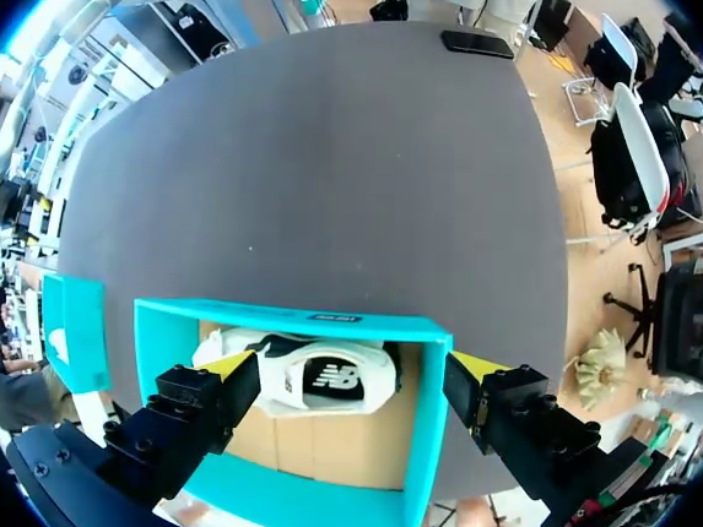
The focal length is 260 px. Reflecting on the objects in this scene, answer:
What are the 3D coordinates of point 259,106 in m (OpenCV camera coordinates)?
(-0.183, -0.310, 0.421)

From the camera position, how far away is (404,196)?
0.353 metres

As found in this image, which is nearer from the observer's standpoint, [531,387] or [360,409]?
[531,387]

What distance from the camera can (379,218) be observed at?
0.355 meters

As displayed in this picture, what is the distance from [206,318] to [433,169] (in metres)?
0.351

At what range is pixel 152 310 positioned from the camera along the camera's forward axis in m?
0.278

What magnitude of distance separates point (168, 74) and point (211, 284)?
2.376 meters

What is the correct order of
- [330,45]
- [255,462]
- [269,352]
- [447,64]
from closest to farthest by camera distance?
[269,352], [255,462], [447,64], [330,45]

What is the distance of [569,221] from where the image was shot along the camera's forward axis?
0.973 metres

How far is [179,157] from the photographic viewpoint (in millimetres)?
443

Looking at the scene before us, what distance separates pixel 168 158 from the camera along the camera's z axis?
17.76 inches

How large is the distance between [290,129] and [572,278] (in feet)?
4.384

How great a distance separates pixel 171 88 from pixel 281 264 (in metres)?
0.702

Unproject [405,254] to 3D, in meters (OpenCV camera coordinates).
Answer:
(0.073, -0.012, 0.344)

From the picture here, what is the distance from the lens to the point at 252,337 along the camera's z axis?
30.8 cm

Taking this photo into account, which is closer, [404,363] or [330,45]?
[404,363]

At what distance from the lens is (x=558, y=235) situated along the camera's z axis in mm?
308

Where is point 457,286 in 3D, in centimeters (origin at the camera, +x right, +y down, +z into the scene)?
(14.1, 3.1, 32.8)

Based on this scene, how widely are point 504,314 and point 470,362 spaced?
27.4 centimetres

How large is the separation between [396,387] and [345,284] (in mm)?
154

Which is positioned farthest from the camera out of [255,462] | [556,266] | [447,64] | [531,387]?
[447,64]

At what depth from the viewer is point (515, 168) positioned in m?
0.330

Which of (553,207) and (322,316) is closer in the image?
(322,316)
